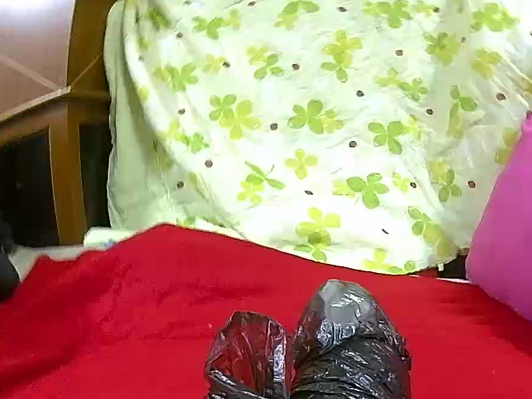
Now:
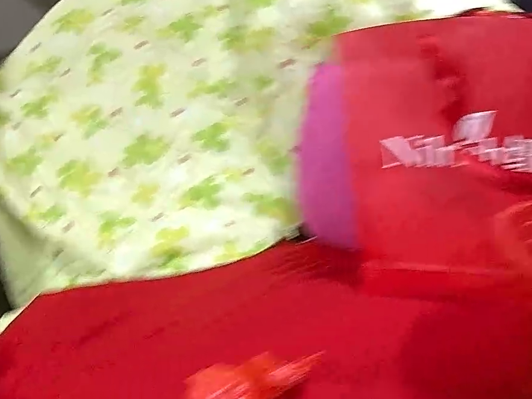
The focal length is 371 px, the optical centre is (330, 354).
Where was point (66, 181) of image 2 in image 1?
[219, 114]
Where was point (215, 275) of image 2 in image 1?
[372, 283]
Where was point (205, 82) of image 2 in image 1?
[398, 76]
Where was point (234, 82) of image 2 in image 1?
[427, 88]
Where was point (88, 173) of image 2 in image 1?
[247, 115]
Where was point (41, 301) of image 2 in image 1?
[165, 231]
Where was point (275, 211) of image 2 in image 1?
[433, 237]
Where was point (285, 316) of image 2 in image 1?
[477, 371]
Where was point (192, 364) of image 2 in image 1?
hidden
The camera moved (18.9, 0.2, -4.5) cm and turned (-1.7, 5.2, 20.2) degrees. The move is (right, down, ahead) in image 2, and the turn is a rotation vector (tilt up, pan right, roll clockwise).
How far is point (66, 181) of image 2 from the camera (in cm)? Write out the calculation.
Match in image 1: (219, 114)
Lens distortion: too large to triangulate
Depth by eye ≈ 72.6 cm
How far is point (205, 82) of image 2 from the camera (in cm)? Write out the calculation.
Match in image 1: (398, 76)
Lens distortion: too large to triangulate
Depth by eye ≈ 75.9 cm
